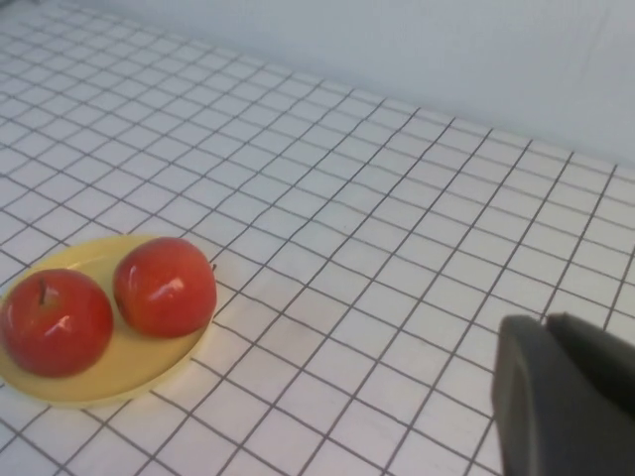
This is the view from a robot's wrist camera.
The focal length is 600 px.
- Is the spot at [423, 320] or the spot at [176, 224] the nearer one? Reply in plain English.
- In the depth comparison of the spot at [423, 320] and the spot at [176, 224], the closer one is the spot at [423, 320].
- Tell me whether the spot at [198, 115] is closer to the camera than the spot at [162, 264].
- no
- Which one is more in the foreground, the yellow plate at [90, 388] or the spot at [261, 19]? Reply in plain English.
- Between the yellow plate at [90, 388] and the spot at [261, 19], the one that comes first in depth is the yellow plate at [90, 388].
- distance from camera to the spot at [175, 121], in inches? Reply in plain English.
- The distance between the lens and the spot at [175, 121] is 28.5 inches.
